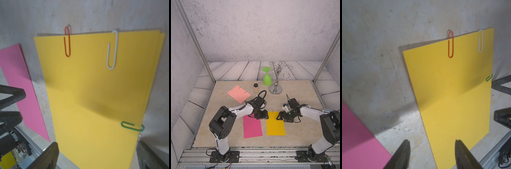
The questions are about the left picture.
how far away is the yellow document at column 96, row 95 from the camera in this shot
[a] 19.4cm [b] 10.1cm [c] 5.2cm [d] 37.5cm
b

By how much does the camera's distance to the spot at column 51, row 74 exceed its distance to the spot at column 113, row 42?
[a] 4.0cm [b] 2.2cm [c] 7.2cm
c

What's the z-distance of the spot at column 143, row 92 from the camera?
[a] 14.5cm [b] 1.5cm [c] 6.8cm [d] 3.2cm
c

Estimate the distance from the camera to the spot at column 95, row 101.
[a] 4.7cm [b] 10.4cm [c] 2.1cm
b

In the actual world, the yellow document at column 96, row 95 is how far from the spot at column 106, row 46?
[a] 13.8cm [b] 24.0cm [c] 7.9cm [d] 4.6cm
d

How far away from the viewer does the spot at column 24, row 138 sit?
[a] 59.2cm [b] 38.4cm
b

